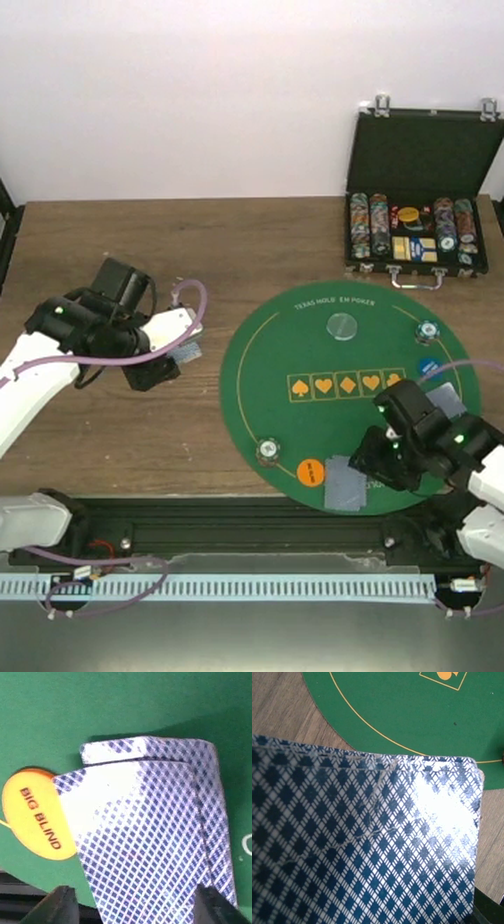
Looking at the point at (207, 749) and the orange BIG BLIND disc near (32, 815), what sits nearer the lens is the point at (207, 749).
The z-distance from the camera to the point at (48, 878) is 194 mm.
Judging by eye, the point at (243, 891) is 141 mm from the camera.
The depth of the point at (238, 892) is 142 mm.
The z-distance from the camera to the point at (0, 815) is 190 mm.
The actual distance between the orange BIG BLIND disc near (32, 815) and the point at (162, 682) is close to 94 mm.
The distance from the camera to the point at (162, 682) is 117 mm.
